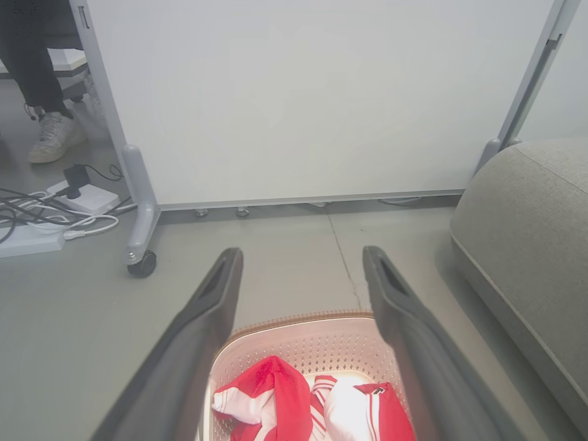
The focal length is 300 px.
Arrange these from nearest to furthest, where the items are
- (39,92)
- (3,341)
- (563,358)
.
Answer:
(563,358)
(3,341)
(39,92)

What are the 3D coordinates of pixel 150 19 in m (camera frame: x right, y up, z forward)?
(-0.254, 0.357, 0.523)

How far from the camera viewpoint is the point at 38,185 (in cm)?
100.2

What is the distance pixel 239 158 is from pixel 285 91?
0.195 meters

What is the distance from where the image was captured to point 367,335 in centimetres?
46.1

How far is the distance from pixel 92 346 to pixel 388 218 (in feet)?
2.512

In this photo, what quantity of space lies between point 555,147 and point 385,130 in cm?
35.5

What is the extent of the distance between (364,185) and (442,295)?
353 mm

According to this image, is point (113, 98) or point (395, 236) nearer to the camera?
point (113, 98)

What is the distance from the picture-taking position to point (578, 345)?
1.265ft

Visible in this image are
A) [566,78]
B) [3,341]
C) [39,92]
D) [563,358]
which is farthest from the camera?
[39,92]

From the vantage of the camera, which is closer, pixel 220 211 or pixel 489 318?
pixel 489 318

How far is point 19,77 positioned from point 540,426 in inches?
66.32

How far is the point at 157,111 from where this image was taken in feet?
2.067

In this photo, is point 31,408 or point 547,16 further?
point 547,16

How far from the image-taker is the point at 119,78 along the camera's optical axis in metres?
0.577

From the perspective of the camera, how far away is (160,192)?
0.759 meters

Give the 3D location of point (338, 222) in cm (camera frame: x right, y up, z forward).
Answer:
(12.7, -0.4, 86.4)

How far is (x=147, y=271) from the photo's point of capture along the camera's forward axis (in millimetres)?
691

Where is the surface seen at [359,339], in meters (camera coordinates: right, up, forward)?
(0.101, -0.185, 0.470)

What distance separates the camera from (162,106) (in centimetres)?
62.4

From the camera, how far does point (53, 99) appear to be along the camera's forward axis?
113.4 centimetres

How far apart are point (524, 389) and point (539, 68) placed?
2.407 ft
